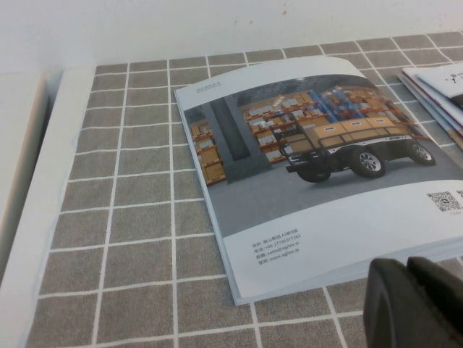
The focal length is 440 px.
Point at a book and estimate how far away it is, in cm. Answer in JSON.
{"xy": [359, 188], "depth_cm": 32.9}
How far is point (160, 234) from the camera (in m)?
0.325
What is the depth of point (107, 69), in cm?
53.9
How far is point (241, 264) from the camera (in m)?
0.299
